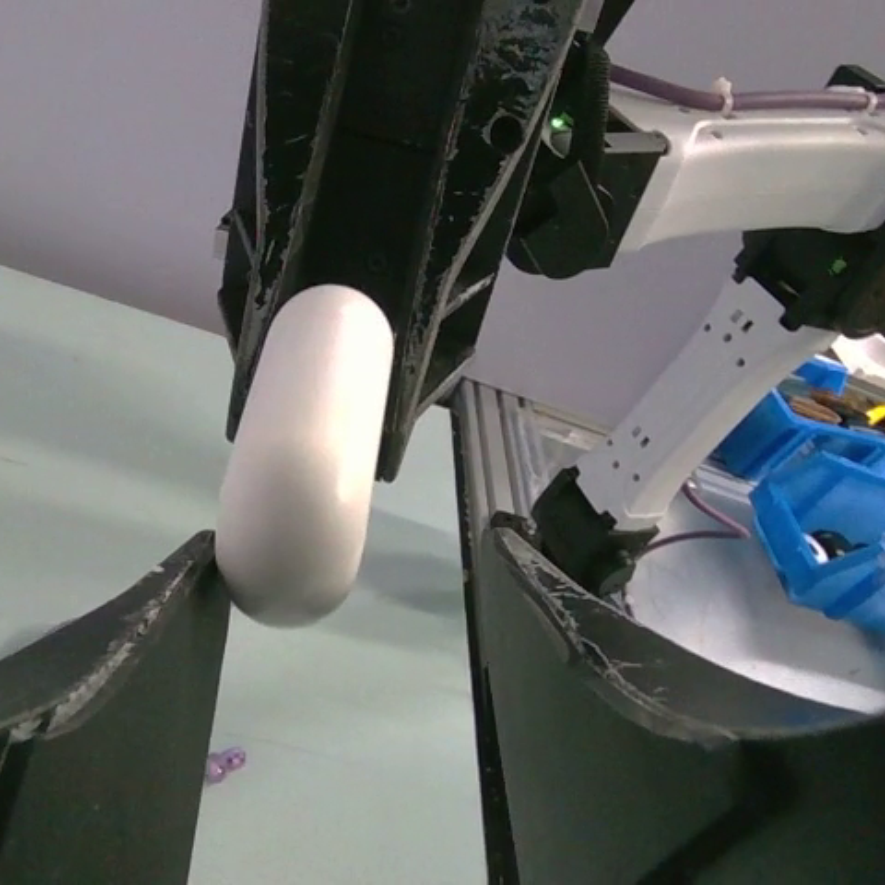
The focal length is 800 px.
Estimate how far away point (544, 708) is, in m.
0.09
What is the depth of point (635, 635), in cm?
9.5
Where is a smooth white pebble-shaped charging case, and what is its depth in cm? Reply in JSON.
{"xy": [306, 447], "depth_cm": 12.0}
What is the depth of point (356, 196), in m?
0.18
